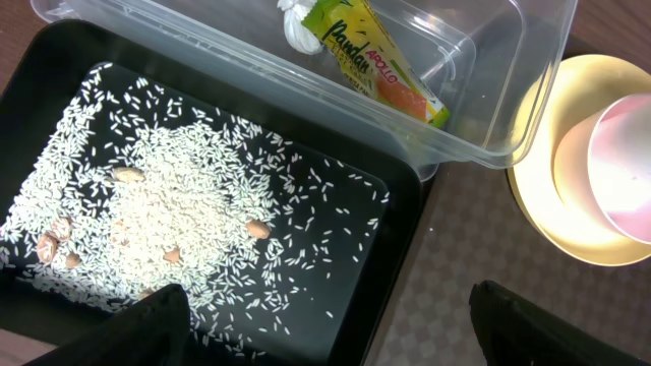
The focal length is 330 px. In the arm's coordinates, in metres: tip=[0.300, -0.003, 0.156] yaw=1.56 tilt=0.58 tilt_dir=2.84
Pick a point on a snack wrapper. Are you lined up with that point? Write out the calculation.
Snack wrapper: pixel (378, 63)
Where the gripper would land: (286, 245)
Gap right in the picture ≈ 0.064 m
Gap up in the picture ≈ 0.139 m
Picture right, in the arm's axes = (cos(yaw), sin(yaw)) = (cos(1.56), sin(1.56)) = (0.011, 1.000)
Picture up, in the arm's axes = (-sin(yaw), cos(yaw)) = (-1.000, 0.011)
Move = gap right · picture right + gap up · picture up = 0.064 · (0.011, 1.000) + 0.139 · (-1.000, 0.011) = (-0.138, 0.066) m
Goal = tip + move = (0.300, -0.003) + (-0.138, 0.066) = (0.162, 0.063) m
Length of the move = √((-0.138)² + 0.066²) = 0.153 m
Lined up (within 0.02 m)? 0.153 ≥ 0.02, so no
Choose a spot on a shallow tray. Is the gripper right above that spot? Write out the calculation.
Shallow tray: pixel (56, 75)
Where the gripper would land: (286, 245)
Gap right in the picture ≈ -0.161 m
Gap up in the picture ≈ 0.117 m
Picture right, in the arm's axes = (cos(yaw), sin(yaw)) = (cos(1.56), sin(1.56)) = (0.011, 1.000)
Picture up, in the arm's axes = (-sin(yaw), cos(yaw)) = (-1.000, 0.011)
Move = gap right · picture right + gap up · picture up = -0.161 · (0.011, 1.000) + 0.117 · (-1.000, 0.011) = (-0.119, -0.160) m
Goal = tip + move = (0.300, -0.003) + (-0.119, -0.160) = (0.181, -0.163) m
Length of the move = √((-0.119)² + (-0.160)²) = 0.199 m
Lined up (within 0.02 m)? 0.199 ≥ 0.02, so no
